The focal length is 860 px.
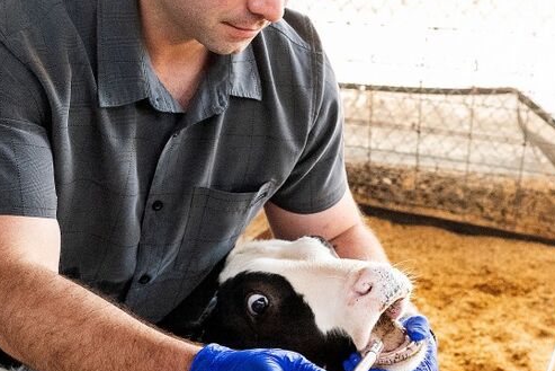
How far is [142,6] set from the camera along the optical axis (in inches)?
70.8

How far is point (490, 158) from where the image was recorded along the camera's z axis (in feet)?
17.5

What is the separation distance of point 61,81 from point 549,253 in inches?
153

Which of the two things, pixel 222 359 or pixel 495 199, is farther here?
pixel 495 199

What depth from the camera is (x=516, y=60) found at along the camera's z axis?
17.5 feet

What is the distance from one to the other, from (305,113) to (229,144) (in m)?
0.20

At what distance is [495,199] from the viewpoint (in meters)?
5.32

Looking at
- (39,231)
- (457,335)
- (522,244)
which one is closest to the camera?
(39,231)

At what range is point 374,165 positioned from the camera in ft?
18.5

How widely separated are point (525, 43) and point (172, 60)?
3.88 metres

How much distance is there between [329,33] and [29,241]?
4489 millimetres

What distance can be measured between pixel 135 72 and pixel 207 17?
210 mm

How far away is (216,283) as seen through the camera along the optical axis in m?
1.92

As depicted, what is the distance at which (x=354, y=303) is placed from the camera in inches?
63.7

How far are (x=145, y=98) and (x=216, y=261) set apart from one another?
0.48m

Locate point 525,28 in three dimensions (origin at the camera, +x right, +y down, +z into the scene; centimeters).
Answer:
(145, -91, 540)

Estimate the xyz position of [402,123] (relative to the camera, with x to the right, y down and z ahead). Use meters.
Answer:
(0.77, -0.38, 5.55)

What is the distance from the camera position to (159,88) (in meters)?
1.81

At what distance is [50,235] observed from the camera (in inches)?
63.7

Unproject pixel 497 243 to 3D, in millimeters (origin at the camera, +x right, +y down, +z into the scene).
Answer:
(1255, 340, 5133)

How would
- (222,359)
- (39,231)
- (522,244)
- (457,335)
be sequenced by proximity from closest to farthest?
(222,359) → (39,231) → (457,335) → (522,244)
